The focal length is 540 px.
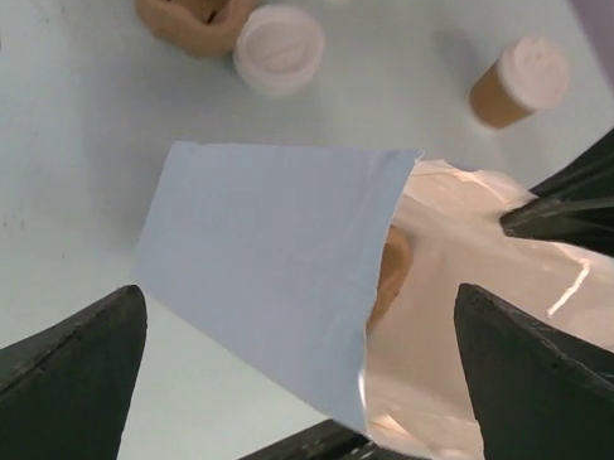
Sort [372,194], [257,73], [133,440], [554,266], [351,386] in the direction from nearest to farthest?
[351,386], [372,194], [554,266], [133,440], [257,73]

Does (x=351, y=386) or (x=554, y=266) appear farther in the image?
(x=554, y=266)

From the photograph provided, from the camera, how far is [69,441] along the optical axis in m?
0.100

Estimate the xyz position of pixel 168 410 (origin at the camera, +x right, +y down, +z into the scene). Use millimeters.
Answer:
(-120, 156, 466)

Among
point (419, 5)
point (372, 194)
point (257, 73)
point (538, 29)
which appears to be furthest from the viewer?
point (538, 29)

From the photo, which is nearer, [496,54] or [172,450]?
[172,450]

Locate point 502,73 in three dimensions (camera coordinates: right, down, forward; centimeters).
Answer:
(21.8, -17.5, 60.3)

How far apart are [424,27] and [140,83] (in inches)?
14.83

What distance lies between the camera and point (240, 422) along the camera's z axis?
19.06 inches

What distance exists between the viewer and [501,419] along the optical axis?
115 millimetres

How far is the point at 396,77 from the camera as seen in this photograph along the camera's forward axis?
662mm

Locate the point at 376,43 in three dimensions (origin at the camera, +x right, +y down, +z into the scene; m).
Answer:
(0.085, -0.229, 0.665)

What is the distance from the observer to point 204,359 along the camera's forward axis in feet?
1.599

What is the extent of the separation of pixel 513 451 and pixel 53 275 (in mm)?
440

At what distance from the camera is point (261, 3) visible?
2.042 feet

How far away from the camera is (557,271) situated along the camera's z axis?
26.3 cm

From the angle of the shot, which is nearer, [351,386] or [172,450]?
[351,386]

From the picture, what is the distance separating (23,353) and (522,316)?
98 millimetres

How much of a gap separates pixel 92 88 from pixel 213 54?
13.2cm

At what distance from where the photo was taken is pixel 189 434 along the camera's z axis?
0.467 metres

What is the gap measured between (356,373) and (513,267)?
0.389 ft

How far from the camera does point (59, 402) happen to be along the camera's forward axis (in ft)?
0.316

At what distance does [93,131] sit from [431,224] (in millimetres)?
370
